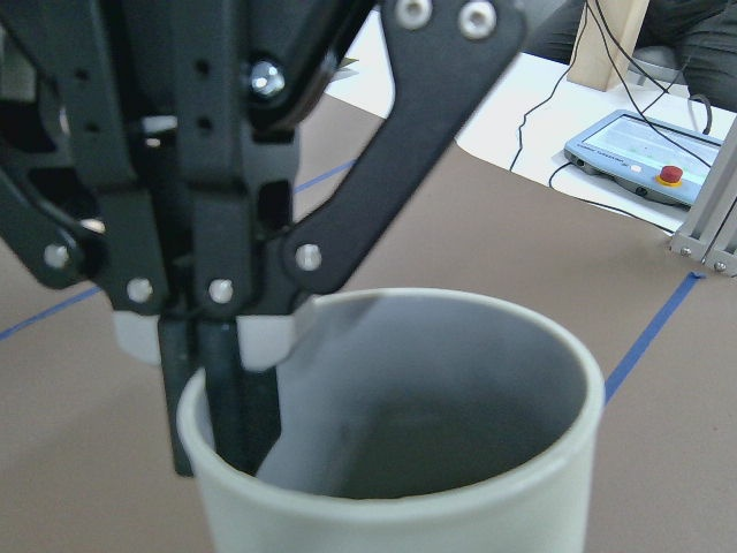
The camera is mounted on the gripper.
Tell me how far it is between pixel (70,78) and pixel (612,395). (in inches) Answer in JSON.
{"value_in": 16.6}
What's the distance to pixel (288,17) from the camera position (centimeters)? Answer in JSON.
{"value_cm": 9.5}
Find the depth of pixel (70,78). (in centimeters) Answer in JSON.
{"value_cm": 9.9}
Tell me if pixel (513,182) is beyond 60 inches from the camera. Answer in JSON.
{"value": false}
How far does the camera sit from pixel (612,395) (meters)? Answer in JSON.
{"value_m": 0.417}
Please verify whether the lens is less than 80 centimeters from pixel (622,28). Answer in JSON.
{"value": false}
